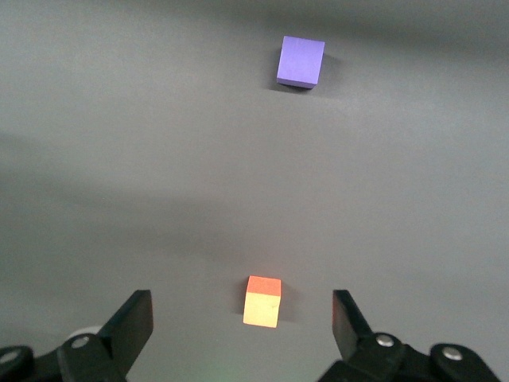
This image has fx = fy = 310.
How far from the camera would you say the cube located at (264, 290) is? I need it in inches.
21.6 inches
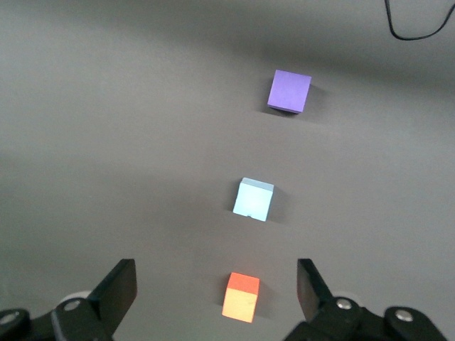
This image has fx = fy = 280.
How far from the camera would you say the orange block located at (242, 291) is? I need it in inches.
21.1 inches
